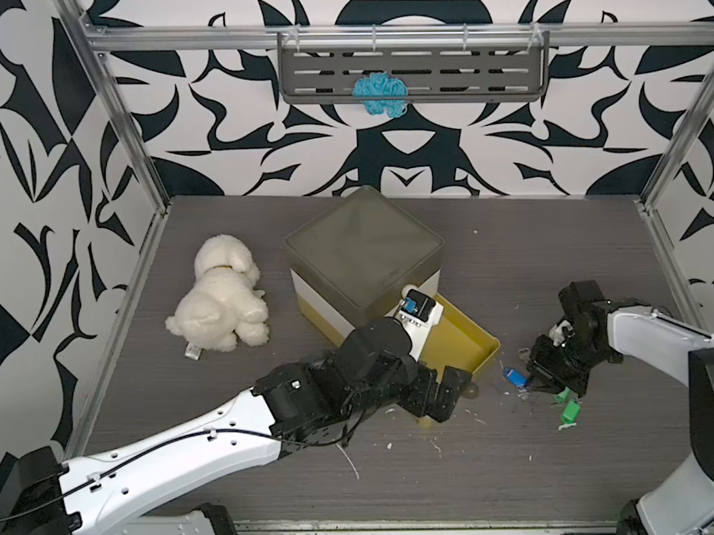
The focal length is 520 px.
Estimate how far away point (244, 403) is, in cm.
50.9
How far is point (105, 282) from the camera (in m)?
1.042
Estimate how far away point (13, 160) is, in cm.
78.7
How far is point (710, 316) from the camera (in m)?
1.078
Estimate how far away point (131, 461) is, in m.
0.439
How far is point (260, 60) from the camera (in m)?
0.998
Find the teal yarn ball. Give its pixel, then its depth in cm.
(377, 83), 92.7 cm
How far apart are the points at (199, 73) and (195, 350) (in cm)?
53.6
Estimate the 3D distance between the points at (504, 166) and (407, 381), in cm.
77.6
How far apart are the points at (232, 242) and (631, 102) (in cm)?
86.9
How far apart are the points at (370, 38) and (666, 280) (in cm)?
78.6
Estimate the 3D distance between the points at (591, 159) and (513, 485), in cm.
74.5
